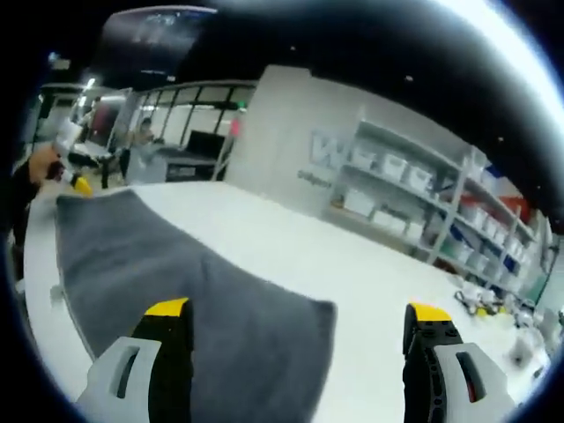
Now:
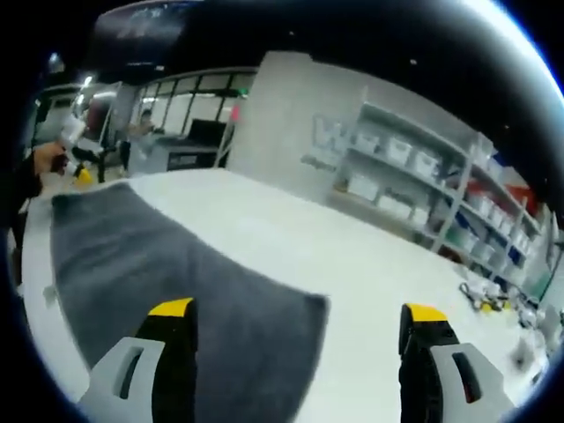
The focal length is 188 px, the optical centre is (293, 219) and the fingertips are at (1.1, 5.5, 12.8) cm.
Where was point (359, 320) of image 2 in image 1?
[364, 325]
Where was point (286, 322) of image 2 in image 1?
[296, 326]
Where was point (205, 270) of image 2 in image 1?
[213, 275]
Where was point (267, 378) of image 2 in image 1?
[283, 378]
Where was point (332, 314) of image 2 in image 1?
[339, 320]
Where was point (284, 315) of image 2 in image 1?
[293, 320]
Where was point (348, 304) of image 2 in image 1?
[352, 313]
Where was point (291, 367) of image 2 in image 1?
[305, 367]
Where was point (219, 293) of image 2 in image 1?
[229, 298]
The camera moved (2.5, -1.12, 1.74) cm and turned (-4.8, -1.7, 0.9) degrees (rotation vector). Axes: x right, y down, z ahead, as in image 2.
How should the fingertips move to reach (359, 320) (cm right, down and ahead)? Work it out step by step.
In image 1: (364, 325)
Lens distortion: too large to triangulate
Depth: about 29.8 cm
Right of the camera: about 12.4 cm
Down from the camera: about 18.7 cm
From the fingertips = (right, down, depth) - fingertips = (12.4, 18.7, 29.8) - (1.1, 5.5, 12.8) = (11.3, 13.2, 17.0) cm
Between the fingers? no
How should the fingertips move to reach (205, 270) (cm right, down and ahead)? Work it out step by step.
In image 1: (213, 275)
Lens distortion: too large to triangulate
Depth: about 29.6 cm
Right of the camera: about -15.4 cm
Down from the camera: about 8.8 cm
From the fingertips = (right, down, depth) - fingertips = (-15.4, 8.8, 29.6) - (1.1, 5.5, 12.8) = (-16.5, 3.3, 16.8) cm
Between the fingers? no
